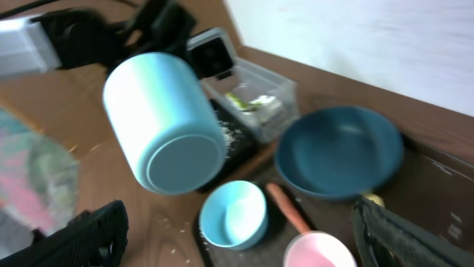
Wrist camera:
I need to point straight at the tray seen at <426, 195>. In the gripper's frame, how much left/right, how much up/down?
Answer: right: 27.8 centimeters and down: 15.6 centimeters
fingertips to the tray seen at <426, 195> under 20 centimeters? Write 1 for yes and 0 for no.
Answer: 0
